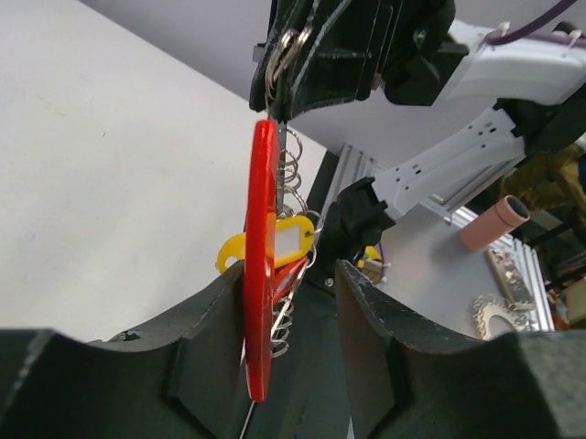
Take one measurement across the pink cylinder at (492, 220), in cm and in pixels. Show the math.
Actual size: about 6.0 cm
Edges: (486, 211), (501, 235)
Apparent size = sqrt((501 - 486)^2 + (235 - 211)^2) = 28 px
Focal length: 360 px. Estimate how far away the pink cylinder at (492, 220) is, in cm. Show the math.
Depth = focal length * actual size / apparent size = 360 * 6.0 / 28 = 77.1 cm
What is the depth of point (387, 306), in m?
0.09
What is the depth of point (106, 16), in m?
0.76
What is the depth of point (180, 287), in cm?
48.2
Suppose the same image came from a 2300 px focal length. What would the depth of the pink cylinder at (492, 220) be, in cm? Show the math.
Depth = focal length * actual size / apparent size = 2300 * 6.0 / 28 = 492.9 cm
